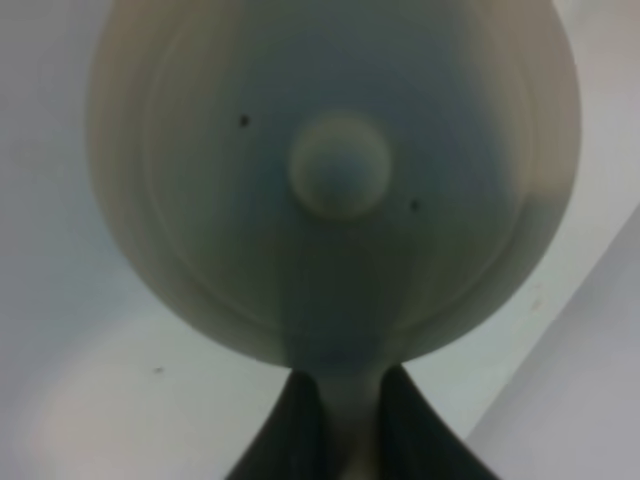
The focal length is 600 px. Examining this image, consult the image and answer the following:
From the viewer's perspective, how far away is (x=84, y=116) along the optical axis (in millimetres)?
157

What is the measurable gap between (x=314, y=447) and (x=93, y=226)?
11.7cm

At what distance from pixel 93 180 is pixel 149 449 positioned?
0.580 feet

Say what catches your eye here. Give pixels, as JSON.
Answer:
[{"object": "brown teapot", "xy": [335, 180]}]

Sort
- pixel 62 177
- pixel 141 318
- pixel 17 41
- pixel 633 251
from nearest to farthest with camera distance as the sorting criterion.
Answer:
pixel 17 41 < pixel 62 177 < pixel 141 318 < pixel 633 251

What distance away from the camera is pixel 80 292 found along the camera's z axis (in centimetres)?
20.0

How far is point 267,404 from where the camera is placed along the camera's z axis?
333 mm

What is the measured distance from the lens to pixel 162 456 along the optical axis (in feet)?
1.024

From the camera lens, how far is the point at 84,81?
0.151 metres

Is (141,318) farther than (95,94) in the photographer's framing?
Yes

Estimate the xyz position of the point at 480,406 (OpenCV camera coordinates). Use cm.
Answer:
(16.2, 16.2, 60.5)

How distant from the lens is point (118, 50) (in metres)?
0.151

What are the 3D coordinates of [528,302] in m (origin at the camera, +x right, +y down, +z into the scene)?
(0.157, 0.044, 0.452)

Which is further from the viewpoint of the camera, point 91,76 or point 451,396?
point 451,396

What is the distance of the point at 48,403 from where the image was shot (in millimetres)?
232

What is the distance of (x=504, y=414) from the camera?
638 millimetres

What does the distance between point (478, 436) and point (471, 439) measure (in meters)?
0.011

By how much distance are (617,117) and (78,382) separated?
291 millimetres
